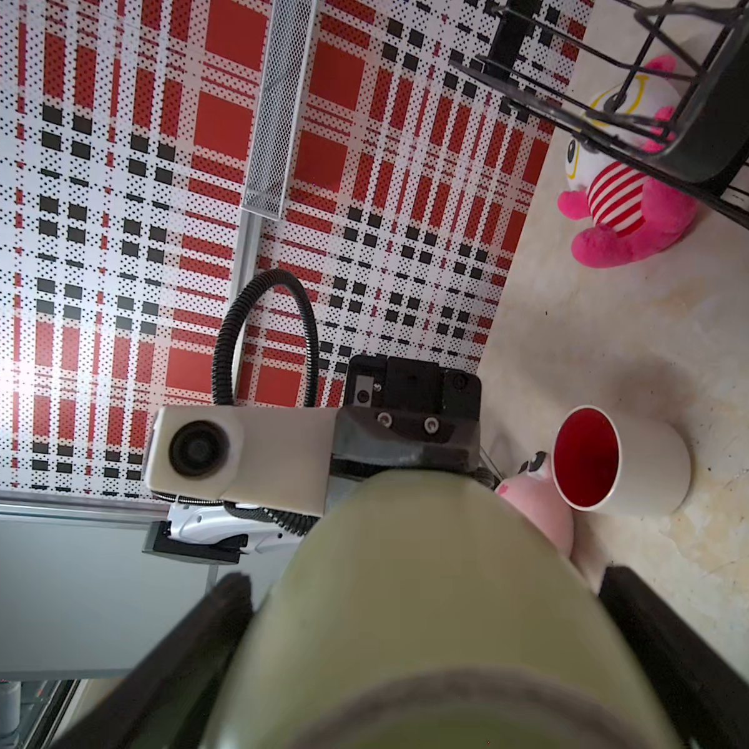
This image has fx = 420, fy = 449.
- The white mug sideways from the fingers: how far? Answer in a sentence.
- The left/right displacement of the white mug relative to the tool tip is 14.8 cm right.
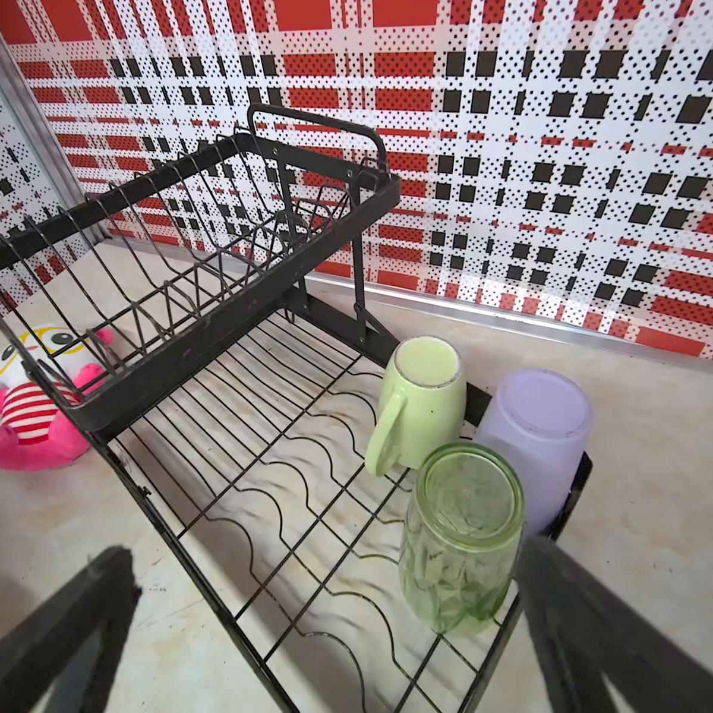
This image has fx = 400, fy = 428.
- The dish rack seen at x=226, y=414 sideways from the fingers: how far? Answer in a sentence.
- The left/right displacement of the dish rack relative to the tool tip is 11.9 cm left.
